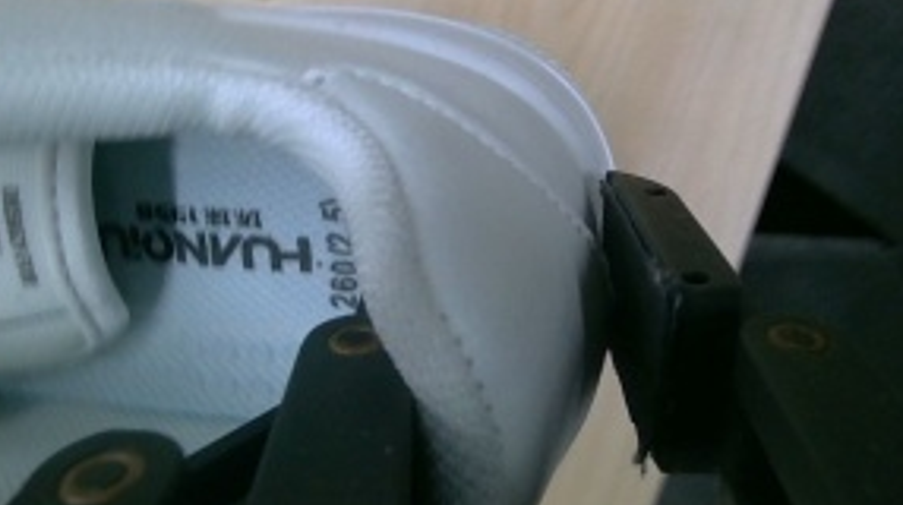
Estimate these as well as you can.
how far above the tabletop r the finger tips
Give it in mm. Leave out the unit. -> 83
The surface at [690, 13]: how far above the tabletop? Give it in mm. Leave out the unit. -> 0
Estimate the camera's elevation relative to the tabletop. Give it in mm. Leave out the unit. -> 195
